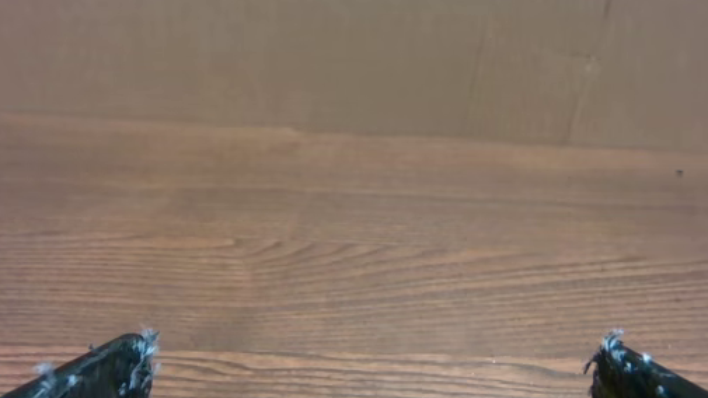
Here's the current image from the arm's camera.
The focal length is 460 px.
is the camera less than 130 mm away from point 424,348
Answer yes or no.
no

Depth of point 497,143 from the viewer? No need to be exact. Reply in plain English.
Seen from the camera, point 497,143 lies at a depth of 613 mm.

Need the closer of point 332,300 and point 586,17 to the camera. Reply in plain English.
Of the two, point 332,300 and point 586,17, the one nearest the camera is point 332,300.

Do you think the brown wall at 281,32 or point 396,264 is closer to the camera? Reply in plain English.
Between the brown wall at 281,32 and point 396,264, the one closer to the camera is point 396,264.

